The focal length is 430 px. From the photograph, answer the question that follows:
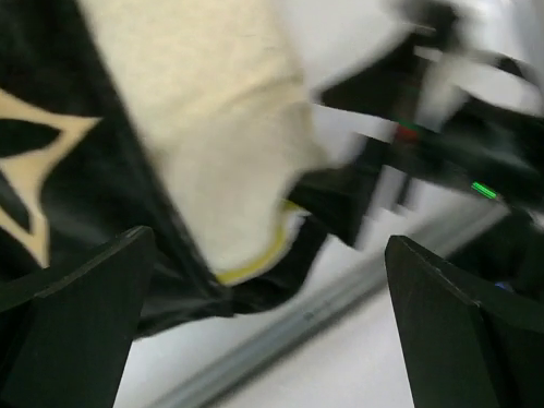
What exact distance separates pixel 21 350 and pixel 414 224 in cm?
49.6

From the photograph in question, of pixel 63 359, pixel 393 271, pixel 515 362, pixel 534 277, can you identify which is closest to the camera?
pixel 515 362

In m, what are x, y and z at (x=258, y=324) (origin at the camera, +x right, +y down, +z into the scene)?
(-0.014, 0.130, 0.468)

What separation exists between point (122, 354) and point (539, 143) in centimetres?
22.4

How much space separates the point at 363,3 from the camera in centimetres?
48.2

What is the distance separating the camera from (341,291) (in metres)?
0.499

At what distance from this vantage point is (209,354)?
1.486 feet

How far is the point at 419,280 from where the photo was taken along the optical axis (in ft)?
0.366

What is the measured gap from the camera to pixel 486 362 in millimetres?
74

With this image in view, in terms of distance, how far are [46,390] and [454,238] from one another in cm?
53.7

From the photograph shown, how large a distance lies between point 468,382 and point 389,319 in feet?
1.502

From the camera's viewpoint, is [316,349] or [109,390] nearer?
[109,390]

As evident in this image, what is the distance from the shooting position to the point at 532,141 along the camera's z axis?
0.735 feet

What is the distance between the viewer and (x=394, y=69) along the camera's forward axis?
0.915ft

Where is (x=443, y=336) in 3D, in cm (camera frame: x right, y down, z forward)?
(3.8, 3.0, 9.5)

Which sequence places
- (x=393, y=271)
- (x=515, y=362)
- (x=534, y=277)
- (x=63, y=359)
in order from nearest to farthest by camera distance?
(x=515, y=362), (x=63, y=359), (x=393, y=271), (x=534, y=277)

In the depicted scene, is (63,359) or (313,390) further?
(313,390)

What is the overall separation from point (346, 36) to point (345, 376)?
15.44 inches

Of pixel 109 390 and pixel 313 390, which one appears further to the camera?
pixel 313 390

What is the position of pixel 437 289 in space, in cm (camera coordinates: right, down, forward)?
(3.8, 2.0, 9.8)

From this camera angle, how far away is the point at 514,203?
0.236 meters

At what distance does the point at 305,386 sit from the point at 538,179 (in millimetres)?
357

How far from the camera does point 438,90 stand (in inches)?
8.81
